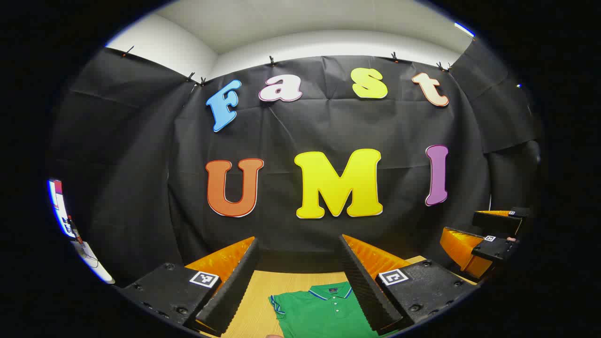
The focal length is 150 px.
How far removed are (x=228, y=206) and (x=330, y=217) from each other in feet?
1.469

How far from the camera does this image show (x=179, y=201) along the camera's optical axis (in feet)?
2.043

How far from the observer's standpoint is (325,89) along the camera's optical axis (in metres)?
0.651

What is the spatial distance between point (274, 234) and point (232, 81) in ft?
3.274

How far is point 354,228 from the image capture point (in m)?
0.556

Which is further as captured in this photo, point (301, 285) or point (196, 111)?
point (196, 111)

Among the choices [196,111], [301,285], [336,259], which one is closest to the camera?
[301,285]

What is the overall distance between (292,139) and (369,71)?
2.156 ft

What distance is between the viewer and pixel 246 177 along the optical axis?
0.622 meters

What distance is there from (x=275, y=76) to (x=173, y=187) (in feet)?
3.077

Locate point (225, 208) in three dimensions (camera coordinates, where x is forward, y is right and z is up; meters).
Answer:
(0.607, -0.335, -0.190)

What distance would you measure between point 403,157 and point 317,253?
607 mm

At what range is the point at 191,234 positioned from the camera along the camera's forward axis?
23.49 inches

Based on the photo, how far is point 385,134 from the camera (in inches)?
22.69

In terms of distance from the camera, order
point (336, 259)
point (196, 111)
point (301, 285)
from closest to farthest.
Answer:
point (301, 285), point (336, 259), point (196, 111)

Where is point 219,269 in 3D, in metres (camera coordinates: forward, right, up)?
(0.076, -0.059, -0.082)

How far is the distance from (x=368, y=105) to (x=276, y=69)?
0.591 m

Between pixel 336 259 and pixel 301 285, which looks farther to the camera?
pixel 336 259

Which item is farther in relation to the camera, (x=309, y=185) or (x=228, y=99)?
(x=228, y=99)

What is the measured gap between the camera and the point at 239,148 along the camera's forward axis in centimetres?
66.7

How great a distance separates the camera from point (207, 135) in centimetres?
69.1

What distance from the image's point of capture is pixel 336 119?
616 mm

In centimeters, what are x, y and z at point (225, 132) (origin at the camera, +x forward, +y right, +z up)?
(68.4, -38.2, 22.6)
